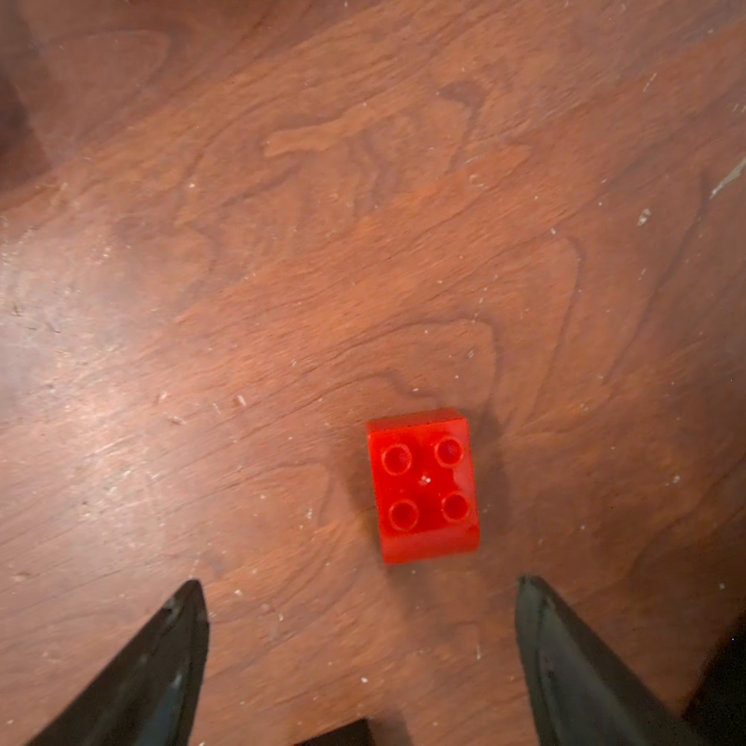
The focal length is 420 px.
Question: The red lego brick at (421,464), left or right of the fingertips, and how much, in inches?
Answer: Maybe 0.7 inches to the right.

Question: How far is it, along the gripper's heading, from the fingertips to the red lego brick at (421,464), in inches?
Answer: About 1.7 inches.

